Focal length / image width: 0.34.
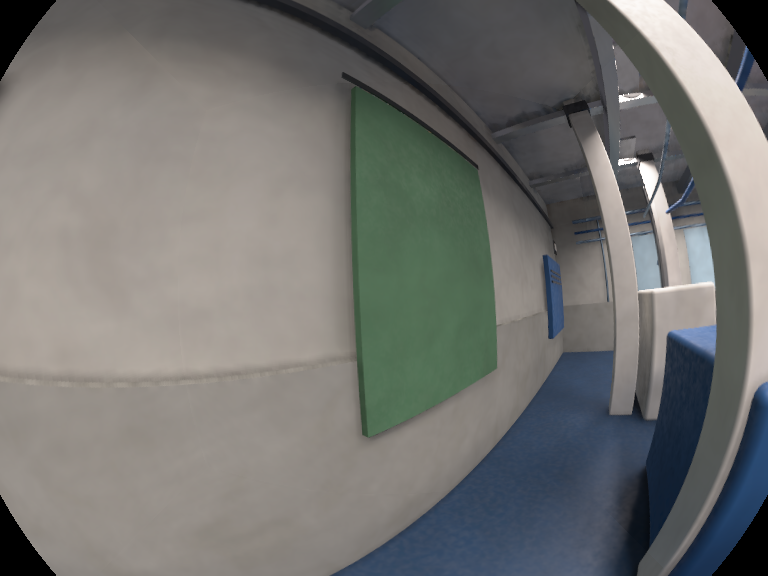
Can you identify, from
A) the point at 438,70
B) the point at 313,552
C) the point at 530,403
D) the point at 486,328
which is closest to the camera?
the point at 313,552

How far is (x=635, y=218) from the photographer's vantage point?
4.171 meters

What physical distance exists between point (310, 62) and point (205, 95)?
27.84 inches

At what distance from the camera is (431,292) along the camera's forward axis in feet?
4.676

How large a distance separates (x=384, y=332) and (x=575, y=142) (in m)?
4.611

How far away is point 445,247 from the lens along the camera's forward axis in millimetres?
1580

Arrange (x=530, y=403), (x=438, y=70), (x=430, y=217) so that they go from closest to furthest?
1. (x=430, y=217)
2. (x=438, y=70)
3. (x=530, y=403)

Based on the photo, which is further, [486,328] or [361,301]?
[486,328]

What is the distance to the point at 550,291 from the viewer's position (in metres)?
3.983

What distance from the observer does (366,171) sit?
116.5cm

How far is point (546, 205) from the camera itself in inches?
234.86

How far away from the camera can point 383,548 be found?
982 mm

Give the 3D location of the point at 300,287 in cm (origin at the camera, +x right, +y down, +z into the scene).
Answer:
(-33.0, -0.2, 100.3)

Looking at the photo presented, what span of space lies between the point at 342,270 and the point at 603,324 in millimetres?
6715

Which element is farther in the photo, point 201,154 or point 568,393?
point 568,393

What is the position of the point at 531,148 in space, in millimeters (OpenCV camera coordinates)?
(2513, -2377, 3550)

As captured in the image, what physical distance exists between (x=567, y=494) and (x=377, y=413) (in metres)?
1.589

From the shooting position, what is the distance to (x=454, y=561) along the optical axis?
82.0 centimetres

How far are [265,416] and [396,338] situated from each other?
66.7cm

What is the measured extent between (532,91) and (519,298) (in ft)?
8.807

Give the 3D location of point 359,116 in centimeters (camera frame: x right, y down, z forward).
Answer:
(-12.8, -89.5, 116.7)

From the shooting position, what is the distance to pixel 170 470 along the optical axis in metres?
0.487

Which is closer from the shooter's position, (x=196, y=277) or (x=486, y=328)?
(x=196, y=277)
